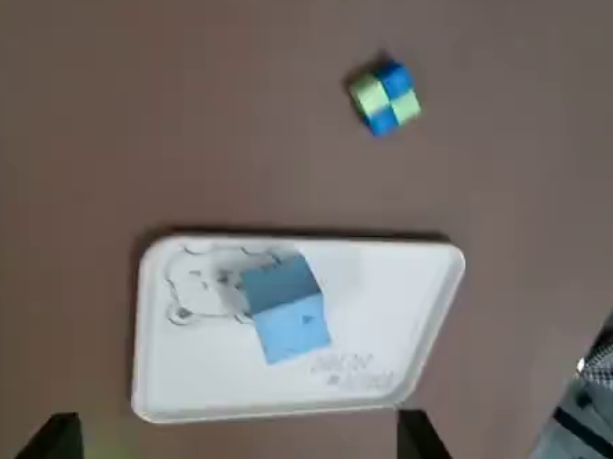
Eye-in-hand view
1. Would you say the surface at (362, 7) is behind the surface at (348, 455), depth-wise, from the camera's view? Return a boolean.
false
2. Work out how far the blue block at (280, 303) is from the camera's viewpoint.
43.9 centimeters
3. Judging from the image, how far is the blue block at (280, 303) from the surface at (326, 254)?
7.1 centimeters
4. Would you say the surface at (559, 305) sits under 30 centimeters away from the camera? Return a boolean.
false
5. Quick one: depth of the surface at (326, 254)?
48.5 centimeters
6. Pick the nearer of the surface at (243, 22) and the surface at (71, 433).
the surface at (71, 433)
